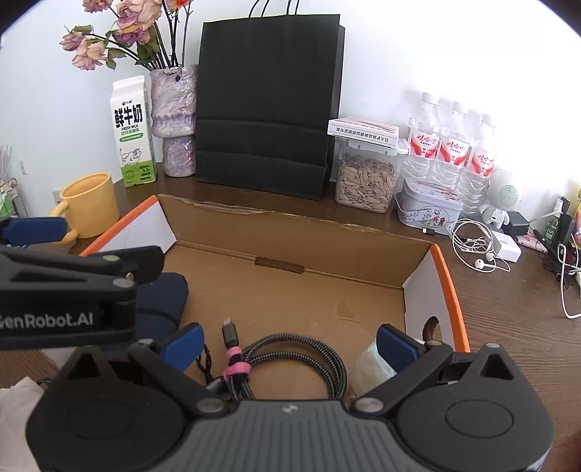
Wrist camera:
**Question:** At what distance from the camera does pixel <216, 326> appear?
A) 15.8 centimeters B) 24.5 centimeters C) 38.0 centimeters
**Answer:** B) 24.5 centimeters

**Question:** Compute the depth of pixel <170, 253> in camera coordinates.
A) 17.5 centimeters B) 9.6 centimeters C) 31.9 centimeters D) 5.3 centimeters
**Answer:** C) 31.9 centimeters

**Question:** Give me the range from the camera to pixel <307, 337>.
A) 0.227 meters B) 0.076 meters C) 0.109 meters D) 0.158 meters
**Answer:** A) 0.227 meters

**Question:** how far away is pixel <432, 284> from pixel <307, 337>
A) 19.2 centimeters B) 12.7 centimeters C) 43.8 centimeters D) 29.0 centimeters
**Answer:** B) 12.7 centimeters

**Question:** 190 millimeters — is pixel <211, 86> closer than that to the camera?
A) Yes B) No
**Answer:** B) No

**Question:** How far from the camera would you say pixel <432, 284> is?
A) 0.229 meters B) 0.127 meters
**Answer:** A) 0.229 meters

